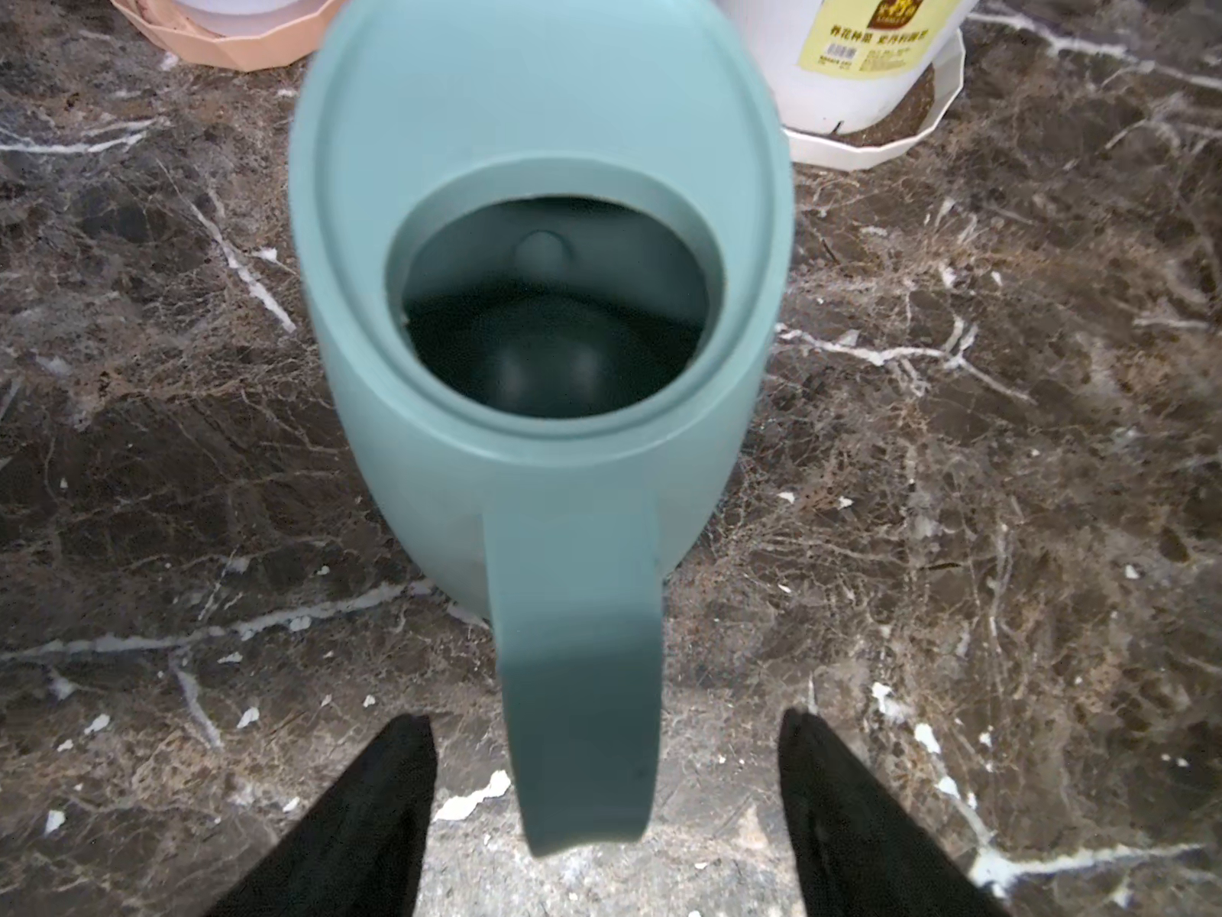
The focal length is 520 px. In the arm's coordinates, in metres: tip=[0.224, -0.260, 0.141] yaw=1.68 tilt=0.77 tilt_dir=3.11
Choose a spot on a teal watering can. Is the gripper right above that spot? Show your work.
Teal watering can: at (538, 192)
Spot straight below the gripper: (605, 736)
Offset right in the image ≈ -0.015 m
Offset up in the image ≈ 0.083 m
Image right, in the arm's axes = (cos(yaw), sin(yaw)) = (cos(1.68), sin(1.68)) = (-0.109, 0.994)
Image up, in the arm's axes = (-sin(yaw), cos(yaw)) = (-0.994, -0.109)
Move = offset right × image right + offset up × image up = -0.015 × (-0.109, 0.994) + 0.083 × (-0.994, -0.109) = (-0.081, -0.024) m
Target = tip + move = (0.224, -0.260) + (-0.081, -0.024) = (0.143, -0.284) m
Distance to move = √((-0.081)² + (-0.024)²) = 0.084 m
Lined up (within 0.02 m)? 0.084 ≥ 0.02, so no
